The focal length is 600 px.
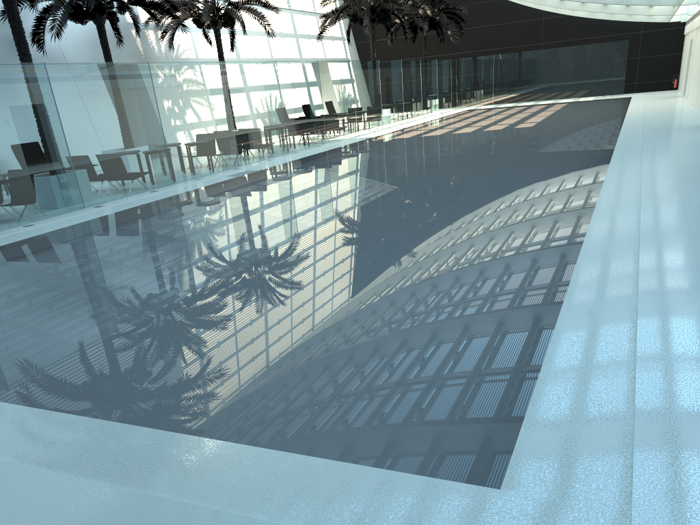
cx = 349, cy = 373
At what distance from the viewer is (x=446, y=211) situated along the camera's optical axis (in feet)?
28.8

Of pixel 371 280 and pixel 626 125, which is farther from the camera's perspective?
pixel 626 125

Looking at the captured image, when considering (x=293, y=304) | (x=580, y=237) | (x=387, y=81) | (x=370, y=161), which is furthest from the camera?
(x=387, y=81)

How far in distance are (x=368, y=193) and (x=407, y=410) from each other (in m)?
8.16

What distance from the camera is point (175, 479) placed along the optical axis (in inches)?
122

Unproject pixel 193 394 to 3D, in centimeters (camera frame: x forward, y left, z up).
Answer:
(405, 106, -14)

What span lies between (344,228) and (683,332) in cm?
518

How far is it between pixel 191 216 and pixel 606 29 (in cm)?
3206

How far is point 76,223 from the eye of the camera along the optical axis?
1079 cm

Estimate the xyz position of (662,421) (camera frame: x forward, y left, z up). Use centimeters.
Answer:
(314, -164, -25)

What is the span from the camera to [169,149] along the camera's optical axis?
1415 centimetres

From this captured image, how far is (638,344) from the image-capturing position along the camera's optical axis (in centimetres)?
402

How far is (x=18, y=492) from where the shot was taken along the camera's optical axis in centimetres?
308

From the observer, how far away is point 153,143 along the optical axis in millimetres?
13671

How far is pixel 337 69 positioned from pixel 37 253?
16.3 metres

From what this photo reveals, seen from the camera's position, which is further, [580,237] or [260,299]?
[580,237]

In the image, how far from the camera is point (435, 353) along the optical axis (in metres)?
4.28

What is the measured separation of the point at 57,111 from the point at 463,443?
1152 cm

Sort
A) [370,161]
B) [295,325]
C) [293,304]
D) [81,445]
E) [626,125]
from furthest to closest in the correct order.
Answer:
[626,125] → [370,161] → [293,304] → [295,325] → [81,445]

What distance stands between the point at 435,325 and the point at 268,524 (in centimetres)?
258

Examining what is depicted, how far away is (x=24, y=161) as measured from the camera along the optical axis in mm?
10812

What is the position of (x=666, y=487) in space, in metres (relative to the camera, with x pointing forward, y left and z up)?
(2.66, -1.41, -0.51)
